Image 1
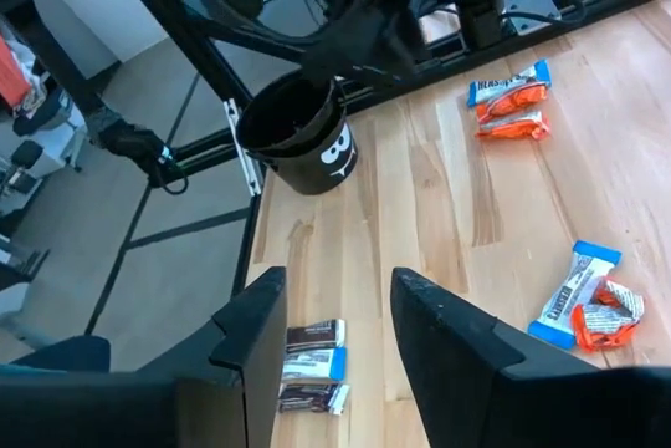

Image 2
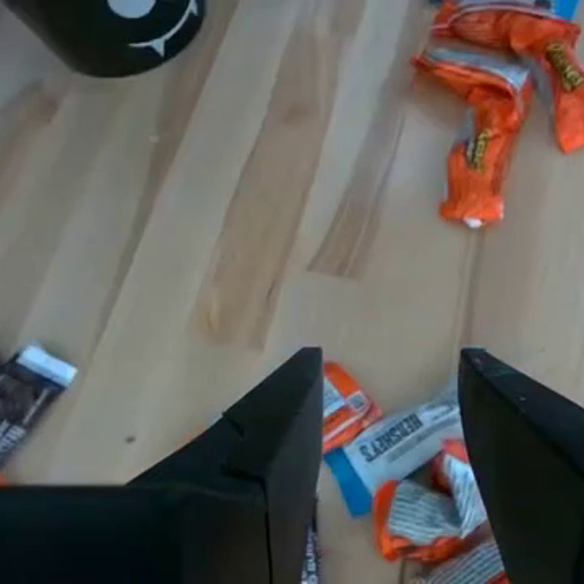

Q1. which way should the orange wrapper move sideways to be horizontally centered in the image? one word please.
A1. left

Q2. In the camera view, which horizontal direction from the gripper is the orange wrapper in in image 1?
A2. right

